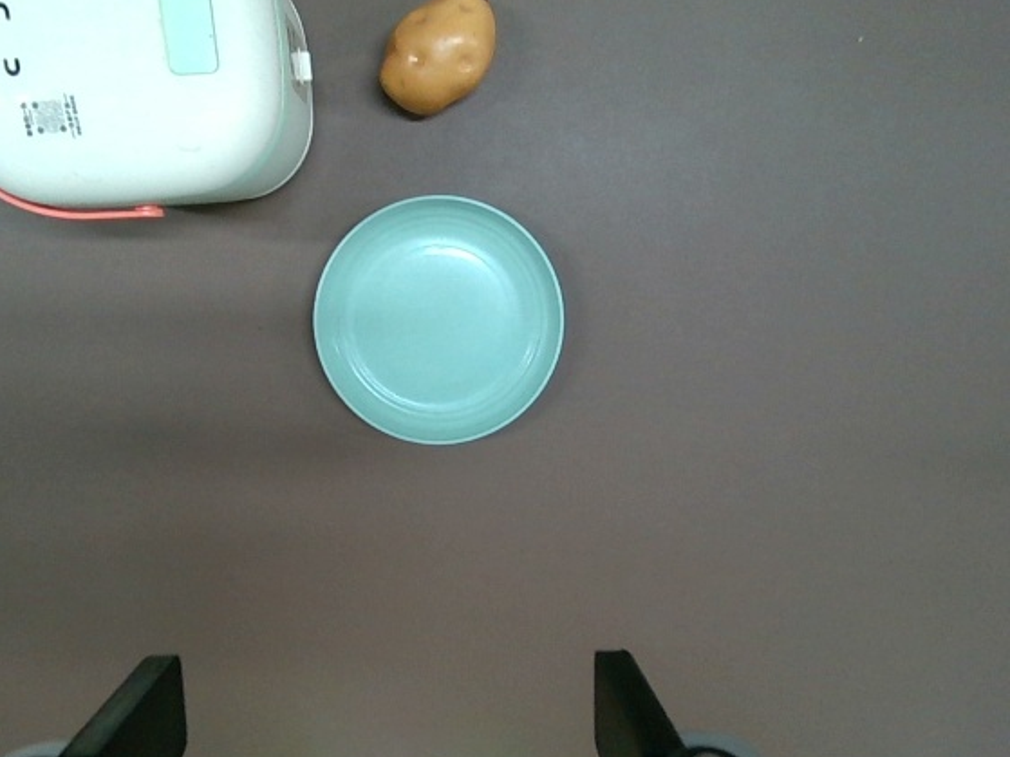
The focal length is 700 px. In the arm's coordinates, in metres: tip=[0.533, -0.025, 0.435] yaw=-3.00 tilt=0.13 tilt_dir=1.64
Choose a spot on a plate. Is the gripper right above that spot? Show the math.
Plate: at (438, 318)
Spot straight below the gripper: (434, 336)
Offset right in the picture: about 0.004 m
Offset up in the picture: about 0.014 m
Picture right, in the arm's axes = (cos(yaw), sin(yaw)) = (cos(-3.00), sin(-3.00)) = (-0.990, -0.141)
Picture up, in the arm's axes = (-sin(yaw), cos(yaw)) = (0.141, -0.990)
Move = offset right * picture right + offset up * picture up = 0.004 * (-0.990, -0.141) + 0.014 * (0.141, -0.990) = (-0.002, -0.014) m
New position = tip + move = (0.533, -0.025) + (-0.002, -0.014) = (0.531, -0.039) m
Distance to move = sqrt((-0.002)^2 + (-0.014)^2) = 0.014 m
Lined up (within 0.02 m)? 0.014 < 0.02, so yes
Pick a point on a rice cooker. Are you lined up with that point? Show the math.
Rice cooker: at (109, 93)
Spot straight below the gripper: (434, 336)
Offset right in the picture: about -0.161 m
Offset up in the picture: about 0.160 m
Picture right, in the arm's axes = (cos(yaw), sin(yaw)) = (cos(-3.00), sin(-3.00)) = (-0.990, -0.141)
Picture up, in the arm's axes = (-sin(yaw), cos(yaw)) = (0.141, -0.990)
Move = offset right * picture right + offset up * picture up = -0.161 * (-0.990, -0.141) + 0.160 * (0.141, -0.990) = (0.182, -0.136) m
New position = tip + move = (0.533, -0.025) + (0.182, -0.136) = (0.715, -0.161) m
Distance to move = sqrt(0.182^2 + (-0.136)^2) = 0.227 m
Lined up (within 0.02 m)? 0.227 >= 0.02, so no
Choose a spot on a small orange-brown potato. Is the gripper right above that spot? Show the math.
Small orange-brown potato: at (441, 47)
Spot straight below the gripper: (434, 336)
Offset right in the picture: about 0.012 m
Offset up in the picture: about 0.206 m
Picture right, in the arm's axes = (cos(yaw), sin(yaw)) = (cos(-3.00), sin(-3.00)) = (-0.990, -0.141)
Picture up, in the arm's axes = (-sin(yaw), cos(yaw)) = (0.141, -0.990)
Move = offset right * picture right + offset up * picture up = 0.012 * (-0.990, -0.141) + 0.206 * (0.141, -0.990) = (0.017, -0.206) m
New position = tip + move = (0.533, -0.025) + (0.017, -0.206) = (0.550, -0.231) m
Distance to move = sqrt(0.017^2 + (-0.206)^2) = 0.207 m
Lined up (within 0.02 m)? 0.207 >= 0.02, so no
